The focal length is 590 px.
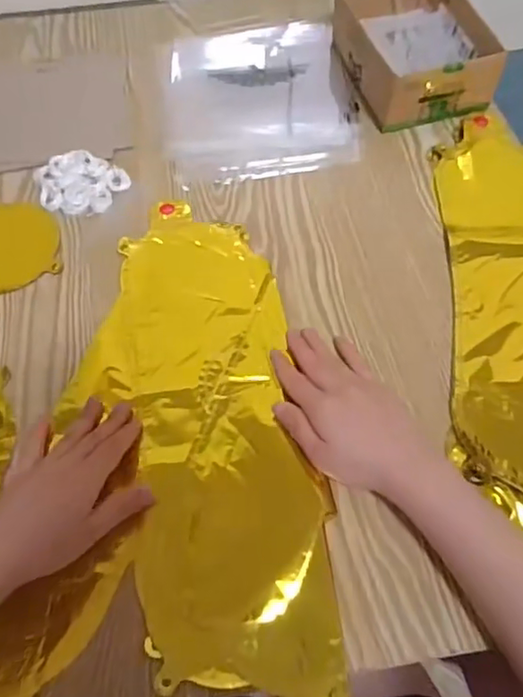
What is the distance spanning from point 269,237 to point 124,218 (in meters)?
0.144

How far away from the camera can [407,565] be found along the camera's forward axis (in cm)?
41.5

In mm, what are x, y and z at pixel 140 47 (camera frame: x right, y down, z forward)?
(-150, -371, 696)

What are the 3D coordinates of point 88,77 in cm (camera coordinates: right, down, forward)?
(-20.9, -32.7, 68.0)

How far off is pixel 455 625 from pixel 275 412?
0.608 feet

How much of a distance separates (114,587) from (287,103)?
519 mm

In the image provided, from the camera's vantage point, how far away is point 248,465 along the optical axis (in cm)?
44.8

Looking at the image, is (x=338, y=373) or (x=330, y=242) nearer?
(x=338, y=373)

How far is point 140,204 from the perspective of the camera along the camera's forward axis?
57.5cm

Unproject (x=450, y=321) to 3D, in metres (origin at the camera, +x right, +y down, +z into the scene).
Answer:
(0.160, -0.024, 0.503)

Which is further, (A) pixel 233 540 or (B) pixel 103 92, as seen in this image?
(B) pixel 103 92

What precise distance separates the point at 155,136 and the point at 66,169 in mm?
107

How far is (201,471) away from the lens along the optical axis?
44.3 cm

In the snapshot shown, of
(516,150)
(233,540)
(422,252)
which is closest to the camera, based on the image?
(233,540)

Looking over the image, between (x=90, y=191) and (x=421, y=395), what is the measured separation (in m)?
0.371

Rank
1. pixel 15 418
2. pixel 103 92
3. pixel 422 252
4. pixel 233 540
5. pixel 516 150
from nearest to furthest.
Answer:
1. pixel 233 540
2. pixel 15 418
3. pixel 422 252
4. pixel 516 150
5. pixel 103 92

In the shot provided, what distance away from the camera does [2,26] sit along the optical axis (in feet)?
2.397

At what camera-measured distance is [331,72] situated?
67.1 cm

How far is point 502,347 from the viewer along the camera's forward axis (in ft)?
1.594

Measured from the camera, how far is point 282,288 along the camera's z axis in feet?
1.723

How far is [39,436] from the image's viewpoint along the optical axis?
1.515ft

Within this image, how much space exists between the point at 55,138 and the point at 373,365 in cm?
43.0

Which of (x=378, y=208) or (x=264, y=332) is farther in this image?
(x=378, y=208)
